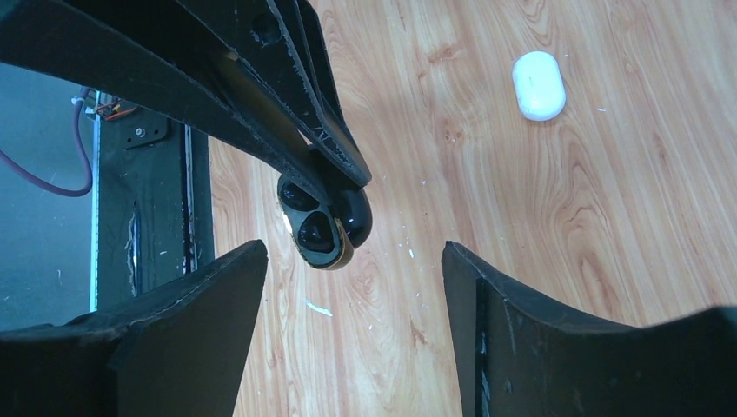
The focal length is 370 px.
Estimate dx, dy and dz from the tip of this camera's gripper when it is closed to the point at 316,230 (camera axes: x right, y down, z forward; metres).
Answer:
(-0.016, -0.007, 0.020)

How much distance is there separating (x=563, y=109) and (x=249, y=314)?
34.2cm

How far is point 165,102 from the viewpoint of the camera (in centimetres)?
10.7

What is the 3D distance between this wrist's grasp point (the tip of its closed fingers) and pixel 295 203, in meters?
0.041

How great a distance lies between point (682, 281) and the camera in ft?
0.979

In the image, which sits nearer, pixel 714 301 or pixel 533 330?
pixel 533 330

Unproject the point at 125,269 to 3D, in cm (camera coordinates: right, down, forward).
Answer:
(-27.6, 7.3, 42.7)

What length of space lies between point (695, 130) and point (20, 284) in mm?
747

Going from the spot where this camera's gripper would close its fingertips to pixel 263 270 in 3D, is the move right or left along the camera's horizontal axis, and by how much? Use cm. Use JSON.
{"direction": "left", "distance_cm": 3.3}

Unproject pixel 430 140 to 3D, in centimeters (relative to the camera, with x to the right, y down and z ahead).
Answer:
(6.6, -6.6, 37.5)

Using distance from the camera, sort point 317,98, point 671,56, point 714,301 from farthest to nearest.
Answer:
point 671,56 > point 714,301 > point 317,98

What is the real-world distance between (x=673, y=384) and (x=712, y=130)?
39.0cm

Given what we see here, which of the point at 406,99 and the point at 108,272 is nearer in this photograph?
the point at 406,99

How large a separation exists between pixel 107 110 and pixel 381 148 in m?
0.371

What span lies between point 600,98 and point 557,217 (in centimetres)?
12.0

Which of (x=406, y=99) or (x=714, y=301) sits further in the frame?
(x=406, y=99)

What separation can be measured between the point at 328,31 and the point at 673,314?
0.432 meters

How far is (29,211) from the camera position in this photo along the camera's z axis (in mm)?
481

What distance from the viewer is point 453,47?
0.390 m

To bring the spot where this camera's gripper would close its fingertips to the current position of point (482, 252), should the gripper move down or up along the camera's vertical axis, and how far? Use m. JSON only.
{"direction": "down", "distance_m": 0.024}

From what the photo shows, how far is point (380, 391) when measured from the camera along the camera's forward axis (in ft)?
1.107

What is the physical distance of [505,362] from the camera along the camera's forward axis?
0.079 m

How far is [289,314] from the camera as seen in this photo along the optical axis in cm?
37.2

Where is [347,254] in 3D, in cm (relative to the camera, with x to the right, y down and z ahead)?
(-0.8, 2.2, 17.1)

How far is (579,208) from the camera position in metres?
0.328

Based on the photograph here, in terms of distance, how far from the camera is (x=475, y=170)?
1.173 ft

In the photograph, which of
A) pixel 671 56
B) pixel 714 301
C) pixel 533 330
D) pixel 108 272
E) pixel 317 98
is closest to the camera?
pixel 533 330
